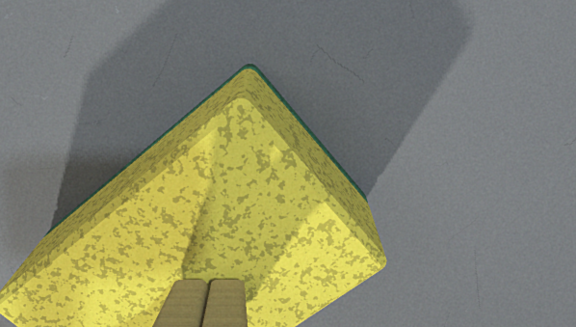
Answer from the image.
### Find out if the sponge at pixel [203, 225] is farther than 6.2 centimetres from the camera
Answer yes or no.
Yes

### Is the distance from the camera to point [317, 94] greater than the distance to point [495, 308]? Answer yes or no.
No

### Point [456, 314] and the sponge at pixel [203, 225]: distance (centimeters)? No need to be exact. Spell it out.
Eleven centimetres

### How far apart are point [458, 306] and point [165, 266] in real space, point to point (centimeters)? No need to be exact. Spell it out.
Eleven centimetres

